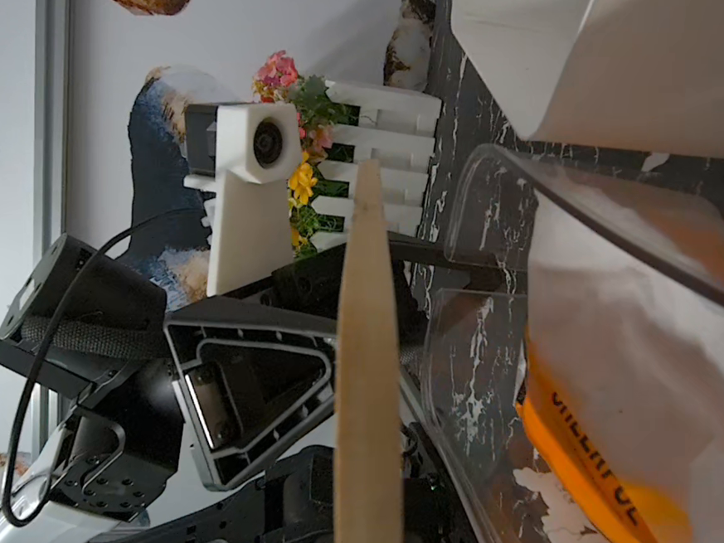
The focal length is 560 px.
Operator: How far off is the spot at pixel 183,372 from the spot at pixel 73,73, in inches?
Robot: 21.1
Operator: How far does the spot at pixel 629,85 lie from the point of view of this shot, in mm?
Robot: 190
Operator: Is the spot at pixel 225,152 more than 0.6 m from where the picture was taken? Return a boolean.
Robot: false
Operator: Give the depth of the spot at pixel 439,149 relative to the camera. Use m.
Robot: 0.575
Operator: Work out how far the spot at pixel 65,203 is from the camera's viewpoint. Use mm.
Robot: 659
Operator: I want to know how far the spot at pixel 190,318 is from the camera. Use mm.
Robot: 228
